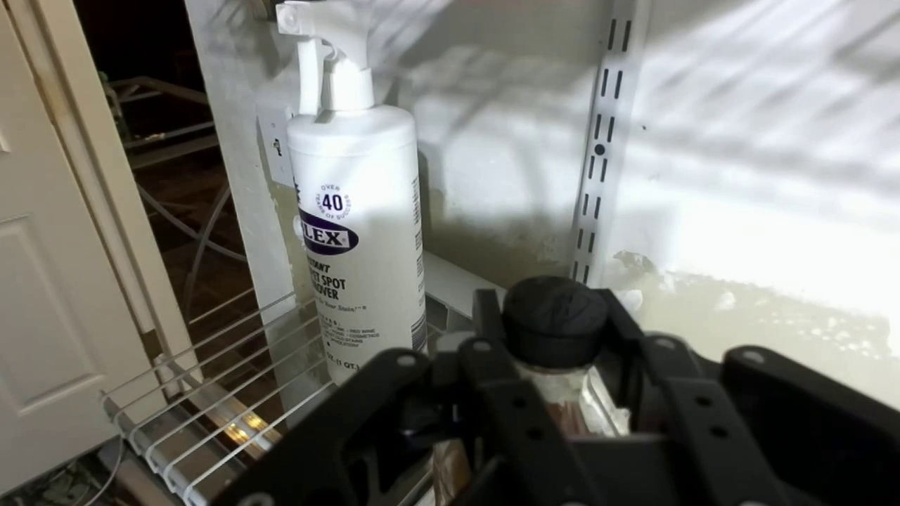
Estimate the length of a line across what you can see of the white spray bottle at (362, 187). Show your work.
Physical size ≈ 7.5 cm
Endpoints: (296, 193), (419, 183)
Apparent size = √((419 - 296)² + (193 - 183)²) = 123 px
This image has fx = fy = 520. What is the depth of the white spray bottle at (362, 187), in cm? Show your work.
Depth = focal length · physical size / apparent size = 520 · 7.5 / 123 = 31.7 cm
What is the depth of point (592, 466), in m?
0.088
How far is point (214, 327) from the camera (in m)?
2.245
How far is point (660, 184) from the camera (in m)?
0.381
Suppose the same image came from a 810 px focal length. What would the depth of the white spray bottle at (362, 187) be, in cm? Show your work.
Depth = focal length · physical size / apparent size = 810 · 7.5 / 123 = 49.4 cm
